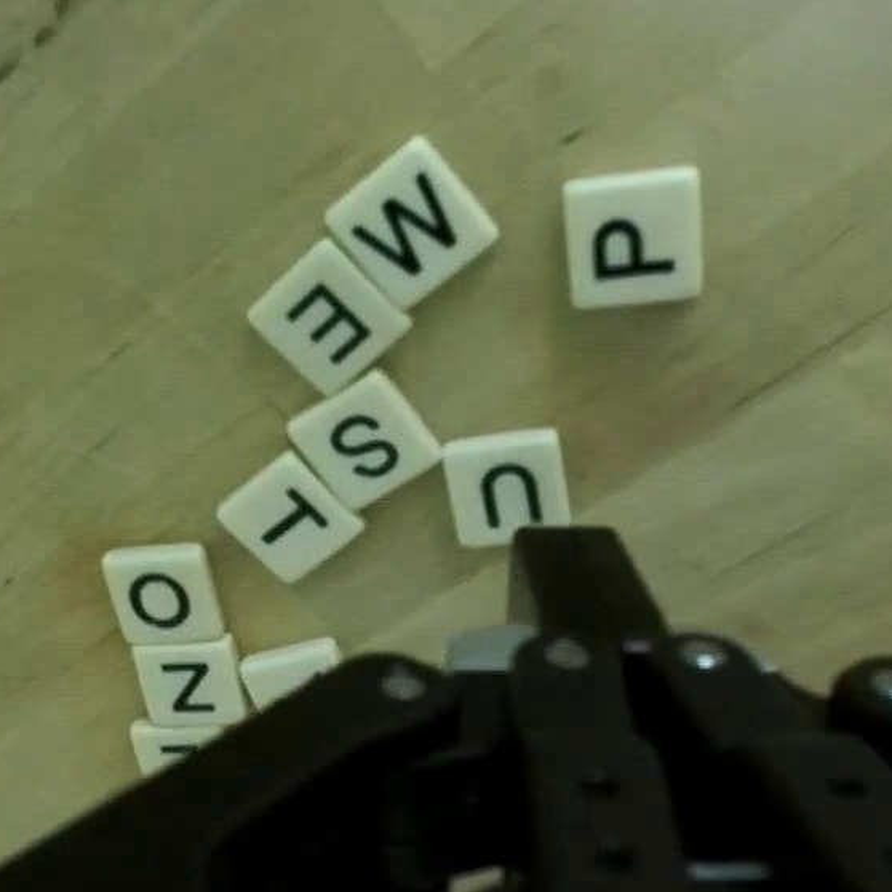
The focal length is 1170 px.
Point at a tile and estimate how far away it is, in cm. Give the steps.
Pixel: (413, 226)
Edges: (360, 267), (462, 183)
Apparent size = √((462 − 360)² + (267 − 183)²) = 132 px
Real size ≈ 1.9 cm
Distance = focal length × real size ÷ apparent size = 1170 × 1.9 ÷ 132 = 16.8 cm
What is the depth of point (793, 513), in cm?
19.0
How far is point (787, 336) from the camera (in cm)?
17.6
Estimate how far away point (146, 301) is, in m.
0.18
